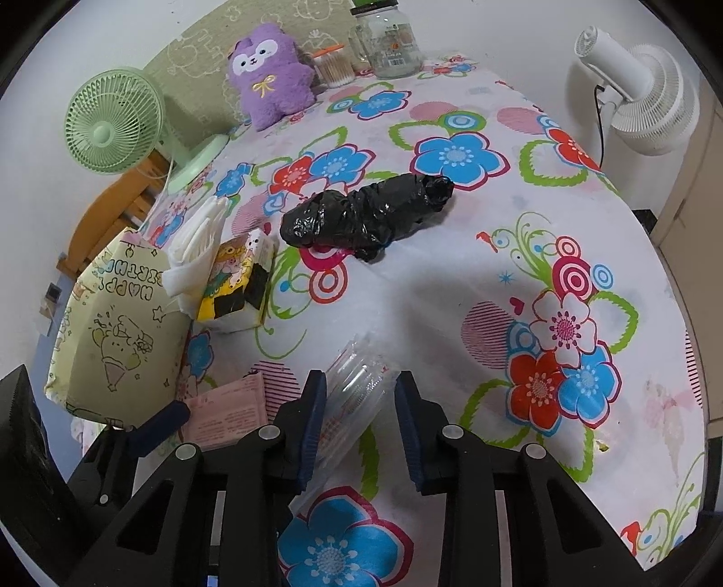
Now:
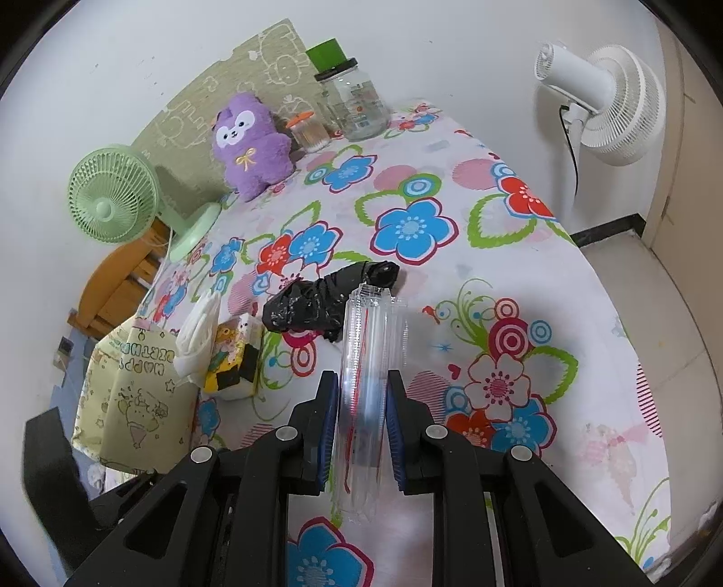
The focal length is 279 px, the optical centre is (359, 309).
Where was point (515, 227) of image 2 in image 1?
[568, 173]
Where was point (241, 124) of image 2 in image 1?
[262, 52]
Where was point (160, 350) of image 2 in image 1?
[149, 271]
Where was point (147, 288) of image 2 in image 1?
[140, 224]
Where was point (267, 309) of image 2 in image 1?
[289, 217]
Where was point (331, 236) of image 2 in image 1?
[362, 158]
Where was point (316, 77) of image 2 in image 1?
[352, 11]
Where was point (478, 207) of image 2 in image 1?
[528, 148]
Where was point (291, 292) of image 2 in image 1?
[322, 199]
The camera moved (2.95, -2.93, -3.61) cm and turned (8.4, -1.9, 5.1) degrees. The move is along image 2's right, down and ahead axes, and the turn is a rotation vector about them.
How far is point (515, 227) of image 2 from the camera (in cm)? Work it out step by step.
Same point in image 1: (568, 173)
Lens distortion: too large to triangulate
Estimated depth ≈ 19.6 cm
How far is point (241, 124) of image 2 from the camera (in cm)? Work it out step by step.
Same point in image 1: (262, 52)
Lens distortion: too large to triangulate
Estimated depth ≈ 39.2 cm
